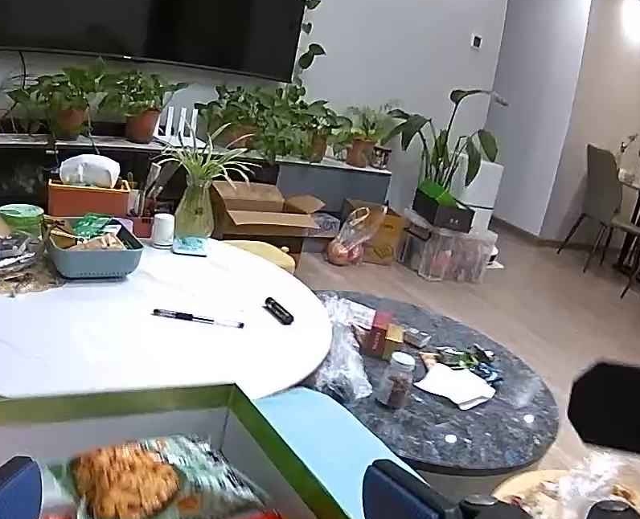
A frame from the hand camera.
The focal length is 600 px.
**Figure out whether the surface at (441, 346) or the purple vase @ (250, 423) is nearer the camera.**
not visible

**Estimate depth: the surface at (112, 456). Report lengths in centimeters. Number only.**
35

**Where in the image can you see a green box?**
(281, 455)

